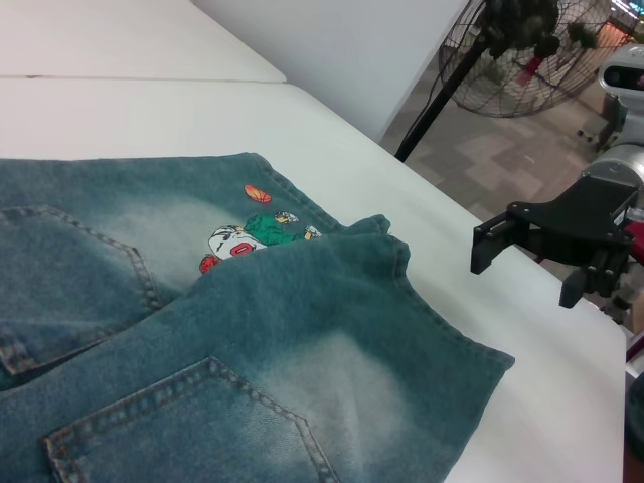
Which is closer: the spot at pixel (x=422, y=468), the spot at pixel (x=118, y=59)? Tell me briefly.
The closer one is the spot at pixel (x=422, y=468).
checking depth order, the spot at pixel (x=450, y=231) or the spot at pixel (x=294, y=334) nearer the camera? Tell me briefly.
That would be the spot at pixel (x=294, y=334).
the spot at pixel (x=305, y=217) further than 130 centimetres from cam
No.
Measure the spot at pixel (x=422, y=468) to the spot at pixel (x=450, y=231), straight line. Tell me briefly.
Straight line: 41.1 centimetres.
